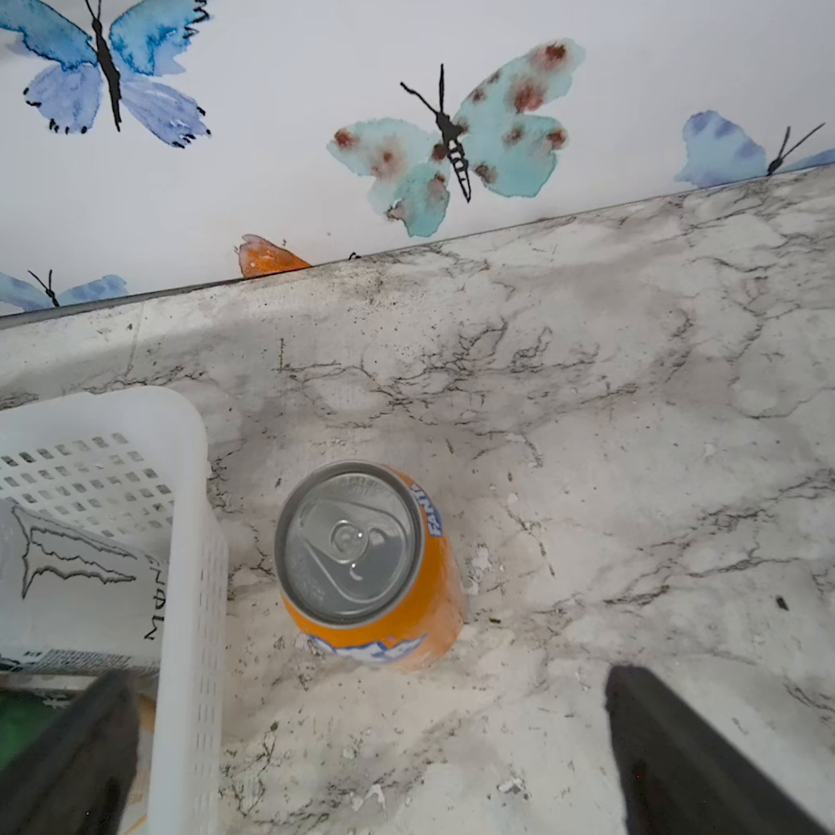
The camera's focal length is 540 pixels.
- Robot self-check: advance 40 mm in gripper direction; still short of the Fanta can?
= yes
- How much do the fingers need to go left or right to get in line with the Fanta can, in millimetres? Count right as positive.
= 5
